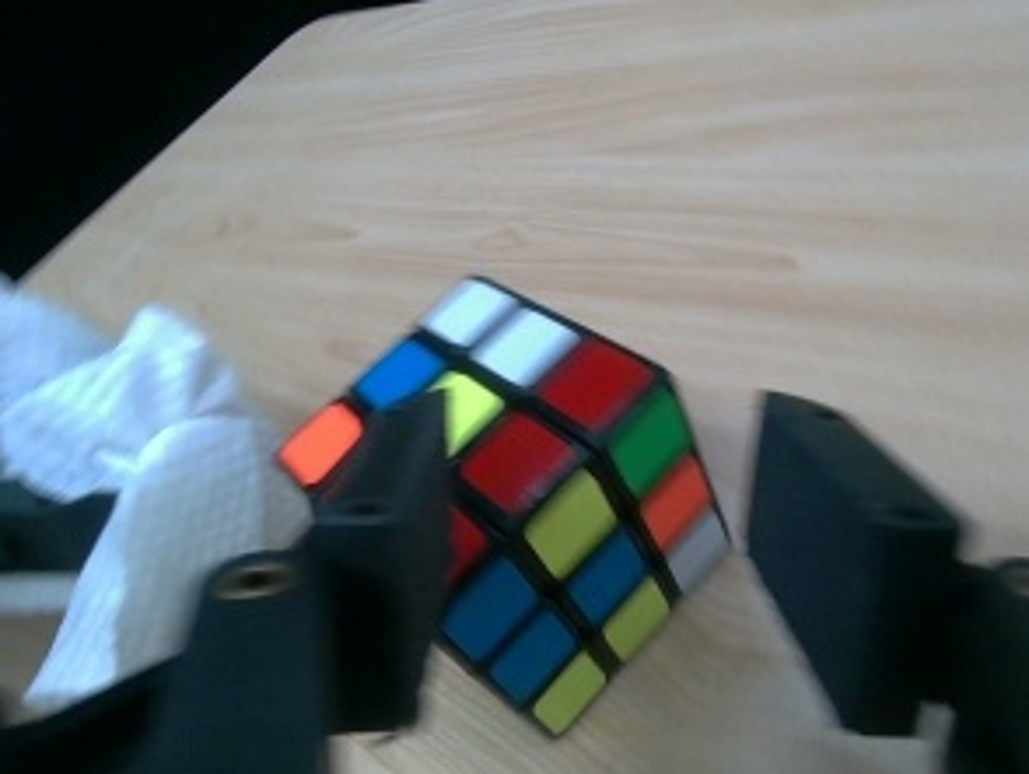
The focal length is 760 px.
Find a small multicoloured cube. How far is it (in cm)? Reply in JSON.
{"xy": [586, 520], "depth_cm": 12.7}
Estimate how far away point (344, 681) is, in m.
0.075
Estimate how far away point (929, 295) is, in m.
0.181
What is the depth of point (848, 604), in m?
0.076
